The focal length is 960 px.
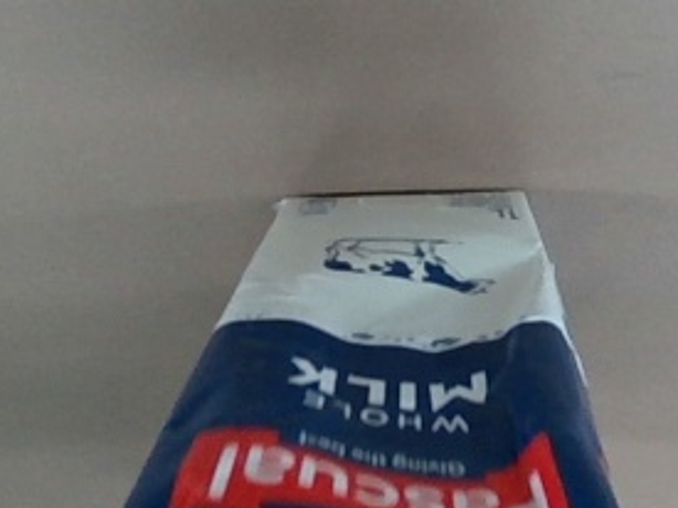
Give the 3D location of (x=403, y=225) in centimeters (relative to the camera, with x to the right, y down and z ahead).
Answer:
(1.8, -0.8, 26.1)

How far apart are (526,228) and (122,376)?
0.481 feet

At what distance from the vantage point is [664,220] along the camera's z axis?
0.276m

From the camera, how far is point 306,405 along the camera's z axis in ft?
0.501

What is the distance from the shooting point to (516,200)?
284 mm

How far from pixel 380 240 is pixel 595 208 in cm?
7.4

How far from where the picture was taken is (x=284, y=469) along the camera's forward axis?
0.132 metres

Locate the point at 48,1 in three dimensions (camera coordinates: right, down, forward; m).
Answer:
(-0.081, -0.071, 0.280)

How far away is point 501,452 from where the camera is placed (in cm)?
13.8

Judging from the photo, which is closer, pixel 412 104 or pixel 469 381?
pixel 469 381

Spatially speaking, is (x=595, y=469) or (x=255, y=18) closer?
(x=595, y=469)

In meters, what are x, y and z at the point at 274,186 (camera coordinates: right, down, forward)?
(-0.018, -0.020, 0.291)

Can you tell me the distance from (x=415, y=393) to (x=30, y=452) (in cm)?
22.3

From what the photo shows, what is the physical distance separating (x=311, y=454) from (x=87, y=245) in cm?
18.8

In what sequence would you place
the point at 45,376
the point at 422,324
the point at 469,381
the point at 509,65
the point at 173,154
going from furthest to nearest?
the point at 45,376, the point at 173,154, the point at 509,65, the point at 422,324, the point at 469,381

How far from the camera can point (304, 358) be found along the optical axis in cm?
17.0

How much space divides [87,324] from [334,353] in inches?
6.51

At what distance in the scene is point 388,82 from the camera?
274 mm

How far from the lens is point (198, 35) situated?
0.911 ft

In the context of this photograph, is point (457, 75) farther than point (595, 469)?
Yes

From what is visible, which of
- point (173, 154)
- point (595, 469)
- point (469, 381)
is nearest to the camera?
point (595, 469)

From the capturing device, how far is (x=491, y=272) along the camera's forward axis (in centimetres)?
22.1
